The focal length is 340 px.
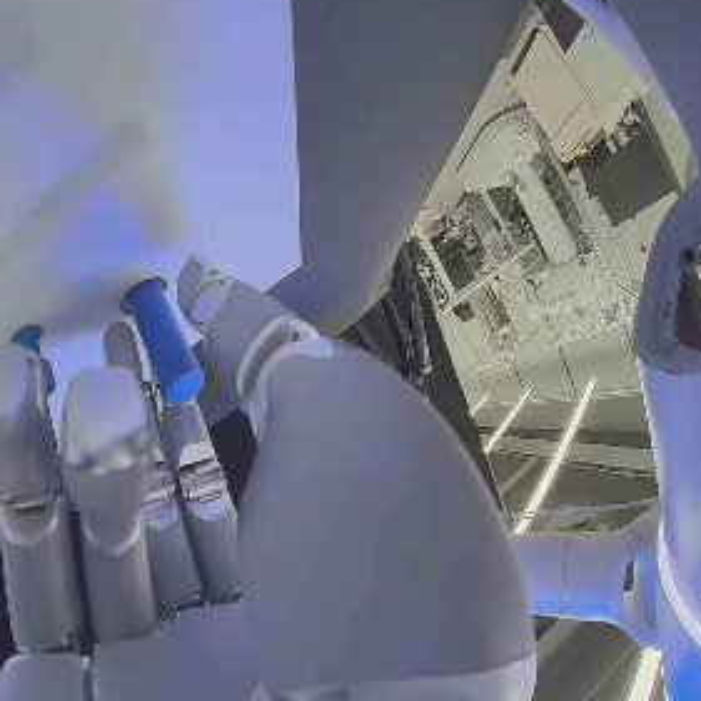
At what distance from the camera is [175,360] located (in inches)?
4.23

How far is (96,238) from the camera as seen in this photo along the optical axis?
0.084 meters

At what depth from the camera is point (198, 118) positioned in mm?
85

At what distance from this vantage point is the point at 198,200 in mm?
112

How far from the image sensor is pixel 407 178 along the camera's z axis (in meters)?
0.246

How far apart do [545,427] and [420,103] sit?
187.04 inches

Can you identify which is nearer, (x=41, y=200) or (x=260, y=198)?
(x=41, y=200)

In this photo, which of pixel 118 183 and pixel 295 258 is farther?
pixel 295 258

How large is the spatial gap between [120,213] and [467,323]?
3898 mm

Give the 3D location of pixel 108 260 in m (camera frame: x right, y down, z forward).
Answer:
(-0.082, -0.028, 0.096)

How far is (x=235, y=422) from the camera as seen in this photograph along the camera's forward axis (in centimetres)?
61.2

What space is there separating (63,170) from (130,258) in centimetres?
4.6

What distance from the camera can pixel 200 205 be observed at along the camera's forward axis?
115 mm

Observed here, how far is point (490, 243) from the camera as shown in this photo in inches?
134.05

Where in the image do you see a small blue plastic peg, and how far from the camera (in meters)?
(160,338), 0.107 meters

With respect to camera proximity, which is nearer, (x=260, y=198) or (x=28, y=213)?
(x=28, y=213)

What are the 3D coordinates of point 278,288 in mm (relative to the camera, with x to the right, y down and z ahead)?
(-53, -38, 246)

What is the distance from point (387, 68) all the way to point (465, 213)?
3.713 m
